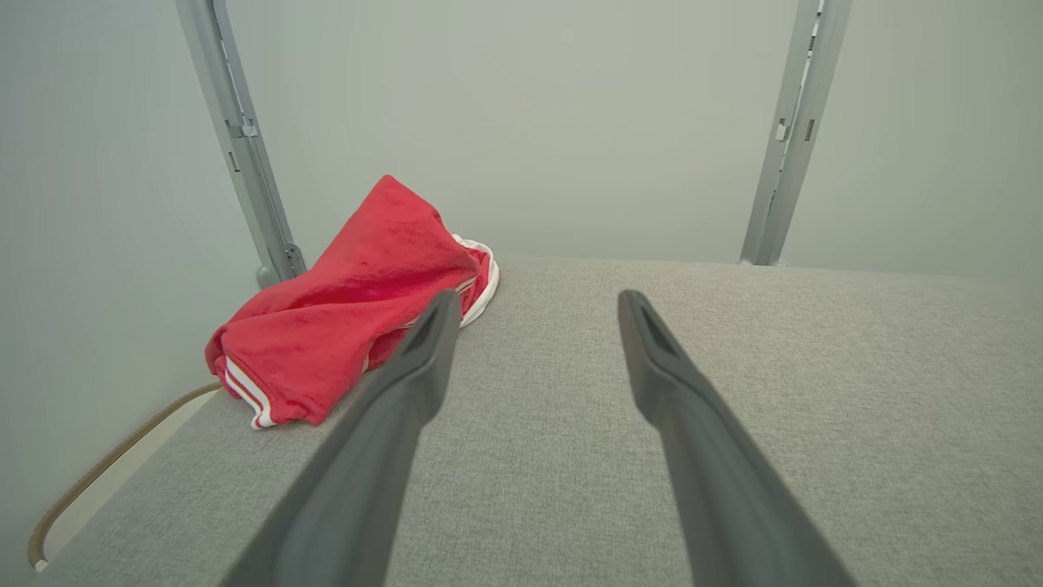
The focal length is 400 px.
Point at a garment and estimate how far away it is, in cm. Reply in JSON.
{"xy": [350, 326], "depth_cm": 30.0}
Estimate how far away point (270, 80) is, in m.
0.745
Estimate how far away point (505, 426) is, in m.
0.267
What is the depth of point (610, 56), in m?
0.652
